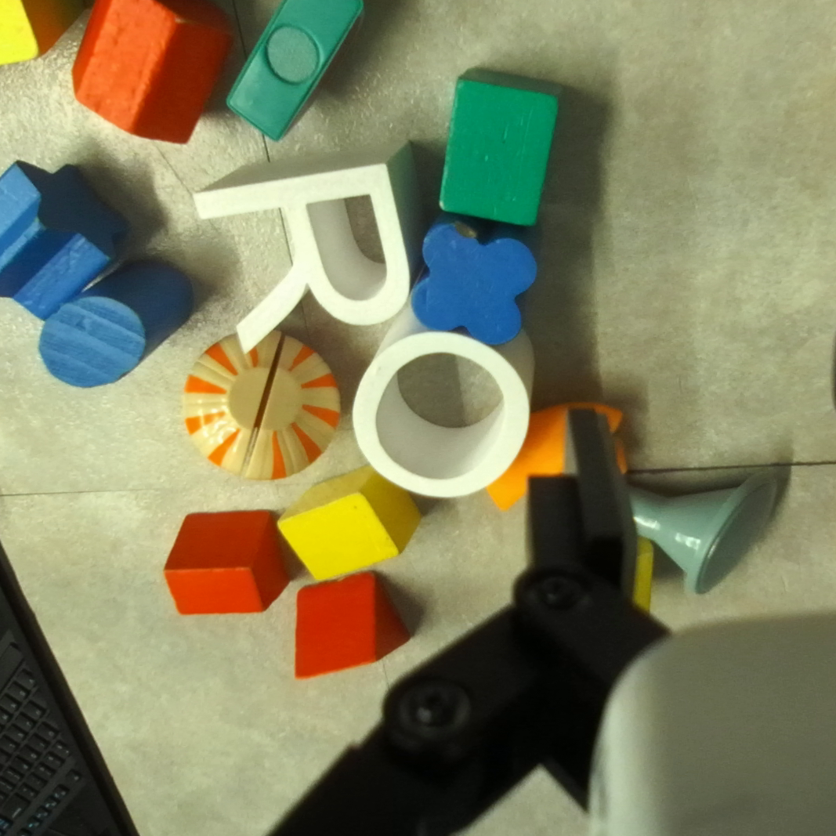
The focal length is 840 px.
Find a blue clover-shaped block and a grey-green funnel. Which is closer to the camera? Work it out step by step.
Blue clover-shaped block: at (475, 282), depth ≈ 26.9 cm
Grey-green funnel: at (715, 530), depth ≈ 30.4 cm
Compare the depths: 26.9 < 30.4
Closer to the camera: blue clover-shaped block
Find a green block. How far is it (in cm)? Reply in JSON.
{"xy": [500, 147], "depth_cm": 25.5}
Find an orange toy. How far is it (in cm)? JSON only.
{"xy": [543, 452], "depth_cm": 31.4}
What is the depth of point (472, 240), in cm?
26.3
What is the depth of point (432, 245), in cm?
26.4
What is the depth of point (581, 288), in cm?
30.9
